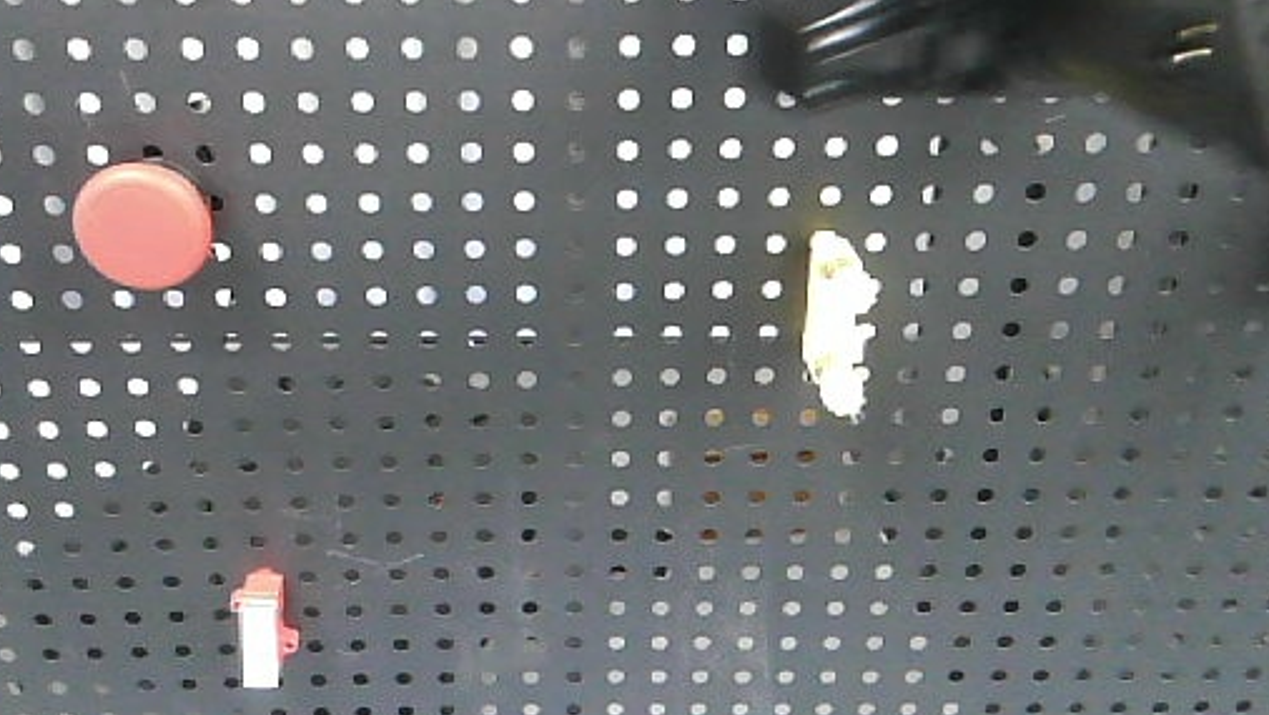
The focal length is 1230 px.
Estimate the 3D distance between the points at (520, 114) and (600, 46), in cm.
3.1
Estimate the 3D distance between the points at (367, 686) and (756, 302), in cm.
20.7
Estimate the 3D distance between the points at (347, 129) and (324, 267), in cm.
4.6
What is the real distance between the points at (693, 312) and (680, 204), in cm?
3.7
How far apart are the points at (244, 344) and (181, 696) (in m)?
0.15
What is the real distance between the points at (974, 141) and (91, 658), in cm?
35.7
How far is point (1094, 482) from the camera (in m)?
0.43
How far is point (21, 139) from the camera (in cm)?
36.9
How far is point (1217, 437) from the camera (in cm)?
42.4
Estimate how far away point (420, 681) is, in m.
0.46
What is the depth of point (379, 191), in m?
0.38
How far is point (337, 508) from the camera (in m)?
0.43
